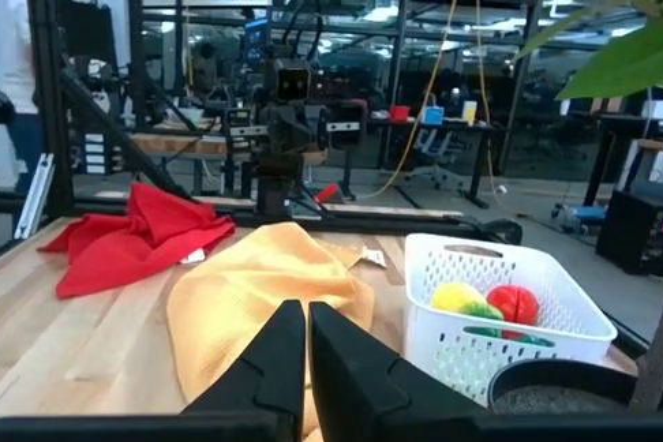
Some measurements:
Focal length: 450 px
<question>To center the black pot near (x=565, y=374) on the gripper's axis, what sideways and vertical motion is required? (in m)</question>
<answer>0.158 m to the right; 0.104 m down</answer>
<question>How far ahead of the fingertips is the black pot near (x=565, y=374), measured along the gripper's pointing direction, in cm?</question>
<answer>11.6 cm</answer>
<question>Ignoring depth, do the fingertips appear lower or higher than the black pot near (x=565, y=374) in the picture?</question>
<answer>higher</answer>
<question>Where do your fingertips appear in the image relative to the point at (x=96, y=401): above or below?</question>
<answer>above</answer>
